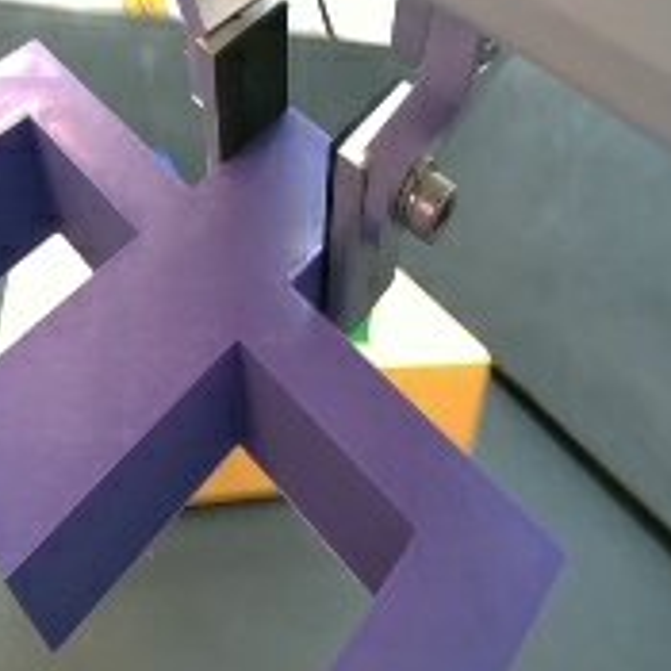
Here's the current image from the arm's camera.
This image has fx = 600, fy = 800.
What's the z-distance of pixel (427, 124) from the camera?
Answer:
118 mm
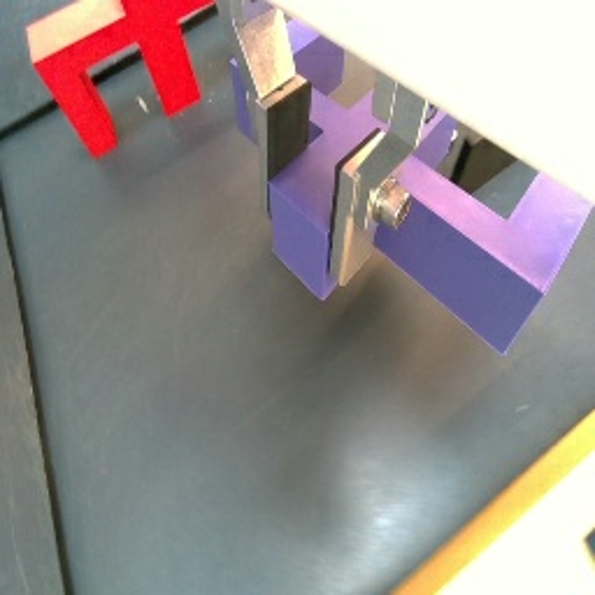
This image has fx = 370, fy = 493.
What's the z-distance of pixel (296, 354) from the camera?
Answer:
221 mm
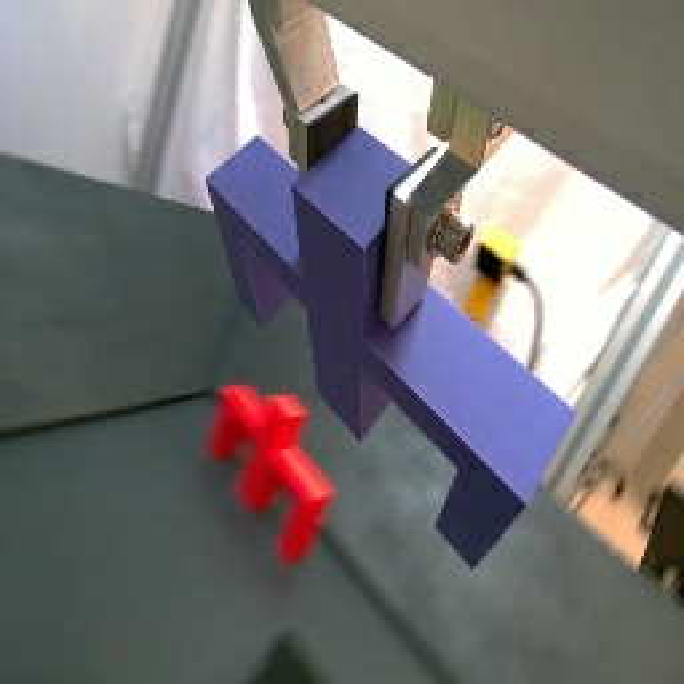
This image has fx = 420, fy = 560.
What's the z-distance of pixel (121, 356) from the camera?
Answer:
484 mm
